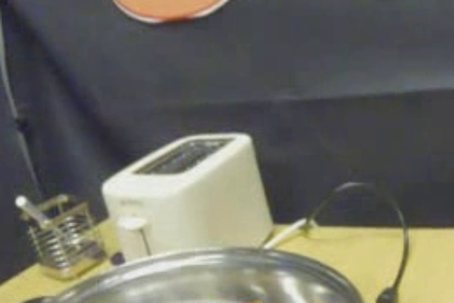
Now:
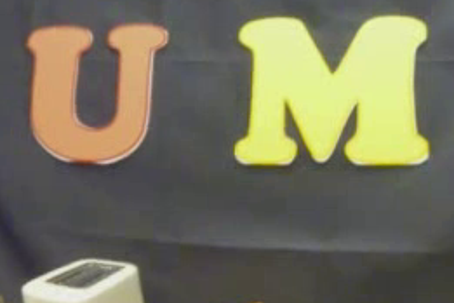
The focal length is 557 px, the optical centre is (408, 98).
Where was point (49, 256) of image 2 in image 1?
[144, 141]
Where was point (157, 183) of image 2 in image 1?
[268, 29]
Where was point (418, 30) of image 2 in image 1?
out of view
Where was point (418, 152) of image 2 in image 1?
out of view
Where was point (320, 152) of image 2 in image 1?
out of view
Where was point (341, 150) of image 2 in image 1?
out of view
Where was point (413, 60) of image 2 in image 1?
out of view
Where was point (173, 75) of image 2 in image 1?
out of view
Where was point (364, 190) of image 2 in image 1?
out of view
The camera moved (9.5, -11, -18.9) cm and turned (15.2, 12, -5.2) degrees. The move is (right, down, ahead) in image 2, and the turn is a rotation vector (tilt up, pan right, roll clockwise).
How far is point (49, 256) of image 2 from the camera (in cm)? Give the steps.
Same point in image 1: (144, 141)
Lens distortion: too large to triangulate
Depth ≈ 91.6 cm
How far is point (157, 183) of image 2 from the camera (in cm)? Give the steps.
Same point in image 1: (268, 29)
Lens distortion: too large to triangulate
Depth ≈ 98.5 cm
